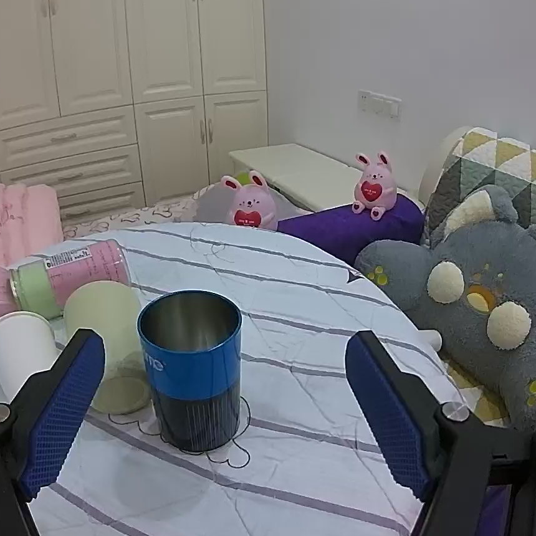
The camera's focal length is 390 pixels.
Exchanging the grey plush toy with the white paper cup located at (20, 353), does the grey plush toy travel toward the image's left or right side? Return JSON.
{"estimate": "left"}
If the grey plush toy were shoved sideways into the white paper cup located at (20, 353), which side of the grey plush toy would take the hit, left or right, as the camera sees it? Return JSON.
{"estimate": "left"}
